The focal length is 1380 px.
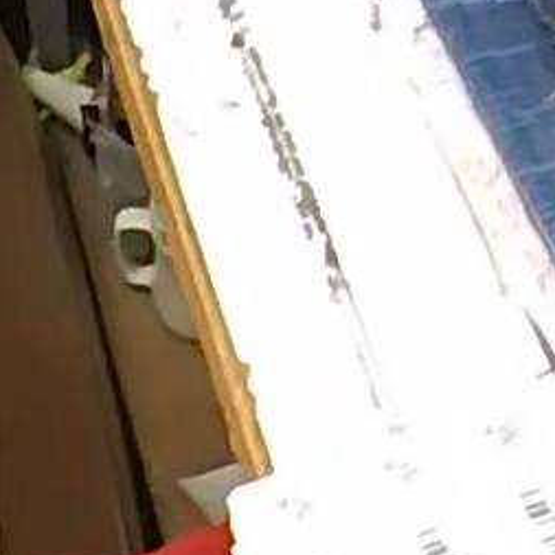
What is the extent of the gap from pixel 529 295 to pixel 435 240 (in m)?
0.03

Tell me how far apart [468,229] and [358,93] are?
0.05 meters

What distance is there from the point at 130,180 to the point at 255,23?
1.843 ft

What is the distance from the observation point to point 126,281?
39.88 inches

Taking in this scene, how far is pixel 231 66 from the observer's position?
15.72 inches

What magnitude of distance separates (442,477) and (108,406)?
2.371ft

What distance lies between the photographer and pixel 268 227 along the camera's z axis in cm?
36.9

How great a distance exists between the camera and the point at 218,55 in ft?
1.32

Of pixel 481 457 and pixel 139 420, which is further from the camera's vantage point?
pixel 139 420

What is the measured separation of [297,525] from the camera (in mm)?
313

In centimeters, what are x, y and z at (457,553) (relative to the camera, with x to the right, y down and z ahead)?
(4.0, 6.1, 30.9)

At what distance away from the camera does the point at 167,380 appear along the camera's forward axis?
3.285 ft

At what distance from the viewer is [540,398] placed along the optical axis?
1.095ft

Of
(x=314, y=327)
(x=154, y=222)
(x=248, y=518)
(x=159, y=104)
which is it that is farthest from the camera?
(x=154, y=222)

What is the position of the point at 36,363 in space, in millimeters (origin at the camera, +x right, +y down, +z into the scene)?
(-171, 60, 992)

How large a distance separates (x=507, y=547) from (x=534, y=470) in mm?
20

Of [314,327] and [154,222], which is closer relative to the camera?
[314,327]

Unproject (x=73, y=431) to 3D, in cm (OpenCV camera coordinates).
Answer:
(-14.5, 10.8, 99.9)

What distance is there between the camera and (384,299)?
358 mm

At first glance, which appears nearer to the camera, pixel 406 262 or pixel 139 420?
pixel 406 262

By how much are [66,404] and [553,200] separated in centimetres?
67.1

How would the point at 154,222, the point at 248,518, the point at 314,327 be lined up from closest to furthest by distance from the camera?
1. the point at 248,518
2. the point at 314,327
3. the point at 154,222

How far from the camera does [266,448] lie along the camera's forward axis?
1.103 feet
